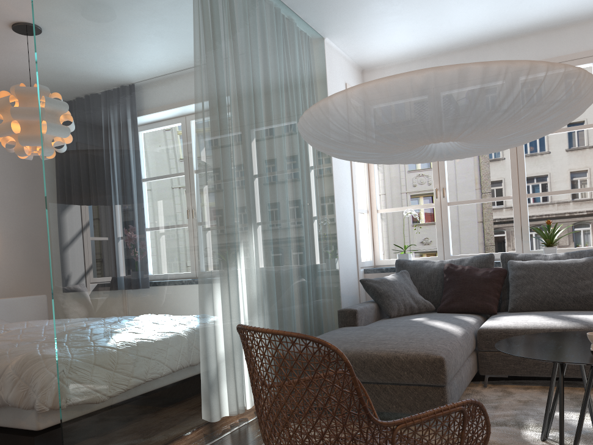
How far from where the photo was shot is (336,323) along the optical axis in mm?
4394

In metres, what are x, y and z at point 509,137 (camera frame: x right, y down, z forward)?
(1.03, -0.41, 2.65)

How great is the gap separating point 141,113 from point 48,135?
55 centimetres

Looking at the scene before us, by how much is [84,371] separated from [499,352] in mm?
2550

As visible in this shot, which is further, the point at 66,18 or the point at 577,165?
the point at 577,165

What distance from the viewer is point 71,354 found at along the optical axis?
2026mm

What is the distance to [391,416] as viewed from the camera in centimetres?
299

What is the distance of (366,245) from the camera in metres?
21.6

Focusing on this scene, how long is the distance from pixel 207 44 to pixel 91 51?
905 millimetres

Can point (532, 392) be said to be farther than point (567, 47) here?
No

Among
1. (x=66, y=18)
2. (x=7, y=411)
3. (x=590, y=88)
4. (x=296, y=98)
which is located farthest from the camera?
(x=296, y=98)

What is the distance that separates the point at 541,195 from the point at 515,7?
1.56 m

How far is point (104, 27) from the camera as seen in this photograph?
2.38 meters

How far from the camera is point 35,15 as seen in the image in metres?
2.07

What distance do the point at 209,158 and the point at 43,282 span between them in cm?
369

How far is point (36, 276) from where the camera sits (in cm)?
568

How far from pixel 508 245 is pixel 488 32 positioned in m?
56.8

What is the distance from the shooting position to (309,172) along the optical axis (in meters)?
4.18

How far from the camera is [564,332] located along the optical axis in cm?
269

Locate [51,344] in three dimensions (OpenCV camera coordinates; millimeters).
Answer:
(-1385, 690, 3006)

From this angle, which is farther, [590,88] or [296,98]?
[296,98]

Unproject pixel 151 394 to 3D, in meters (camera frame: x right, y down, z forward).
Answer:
(-0.66, 0.78, 2.39)

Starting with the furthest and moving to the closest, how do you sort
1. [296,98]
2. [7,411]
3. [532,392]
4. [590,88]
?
[296,98], [532,392], [7,411], [590,88]
